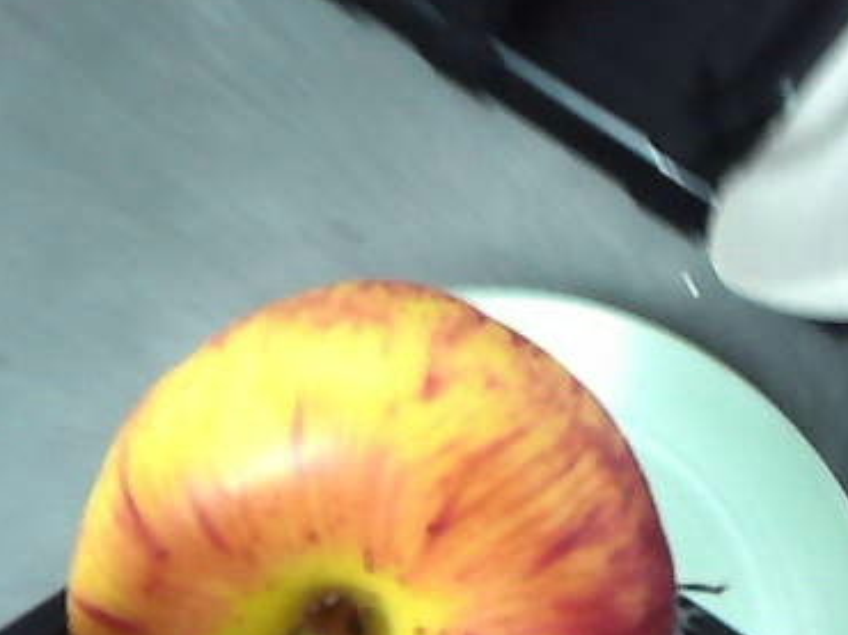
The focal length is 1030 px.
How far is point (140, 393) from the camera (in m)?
0.323
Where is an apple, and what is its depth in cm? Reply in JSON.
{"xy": [370, 585], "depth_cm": 10.3}
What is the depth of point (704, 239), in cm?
31.4
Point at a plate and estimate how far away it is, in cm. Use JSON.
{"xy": [762, 523], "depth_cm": 27.9}
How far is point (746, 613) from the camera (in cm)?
27.8
